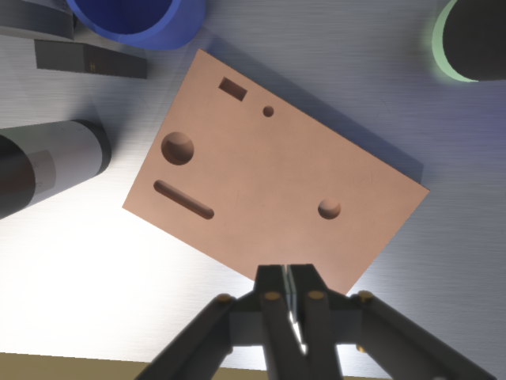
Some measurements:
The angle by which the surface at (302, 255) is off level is 0°.
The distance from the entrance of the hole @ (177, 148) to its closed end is 1.5 cm.
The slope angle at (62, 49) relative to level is 0°.
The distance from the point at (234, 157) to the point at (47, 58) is 12.5 cm.
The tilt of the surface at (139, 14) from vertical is 90°.
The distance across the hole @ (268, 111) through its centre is 0.8 cm.
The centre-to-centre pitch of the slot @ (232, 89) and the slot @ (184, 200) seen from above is 9.1 cm.
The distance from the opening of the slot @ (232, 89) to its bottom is 1.0 cm.
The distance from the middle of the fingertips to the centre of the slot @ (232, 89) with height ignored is 8.2 cm.
